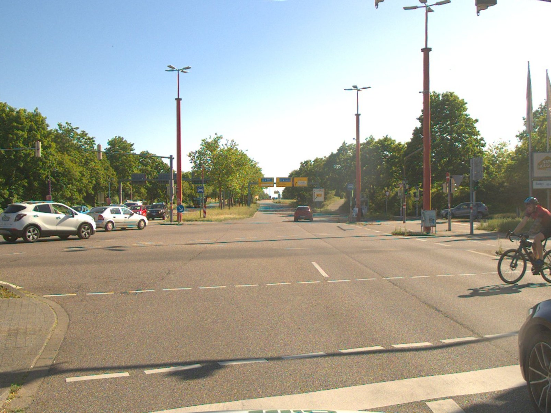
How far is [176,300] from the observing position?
9.20 m

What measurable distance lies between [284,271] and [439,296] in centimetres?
431

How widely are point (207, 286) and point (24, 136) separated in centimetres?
5785

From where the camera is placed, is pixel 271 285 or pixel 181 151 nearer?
pixel 271 285

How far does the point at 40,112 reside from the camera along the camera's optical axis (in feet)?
213

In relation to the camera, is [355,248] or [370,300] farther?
[355,248]

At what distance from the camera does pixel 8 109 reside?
6331 cm

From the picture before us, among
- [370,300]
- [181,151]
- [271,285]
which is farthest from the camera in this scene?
[181,151]

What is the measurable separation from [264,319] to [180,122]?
4164 centimetres

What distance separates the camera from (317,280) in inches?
471

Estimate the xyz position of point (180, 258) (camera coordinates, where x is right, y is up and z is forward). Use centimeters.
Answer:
(-270, -143, 1582)

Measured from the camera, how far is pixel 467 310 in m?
8.55

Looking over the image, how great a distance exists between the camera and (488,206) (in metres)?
66.2

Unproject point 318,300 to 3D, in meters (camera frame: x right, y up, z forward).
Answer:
(0.72, -1.49, 9.27)

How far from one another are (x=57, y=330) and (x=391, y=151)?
69.4 meters

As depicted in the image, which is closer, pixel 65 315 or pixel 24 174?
pixel 65 315

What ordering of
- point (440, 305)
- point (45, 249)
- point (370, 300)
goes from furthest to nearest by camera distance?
point (45, 249), point (370, 300), point (440, 305)

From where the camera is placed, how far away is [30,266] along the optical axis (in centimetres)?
1359

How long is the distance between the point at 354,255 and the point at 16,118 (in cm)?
5623

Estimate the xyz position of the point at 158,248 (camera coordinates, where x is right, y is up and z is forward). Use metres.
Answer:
(-4.10, -1.40, 19.42)

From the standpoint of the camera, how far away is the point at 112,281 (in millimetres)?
11439

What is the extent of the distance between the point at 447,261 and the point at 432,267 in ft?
5.77

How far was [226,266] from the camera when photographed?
14.1 metres
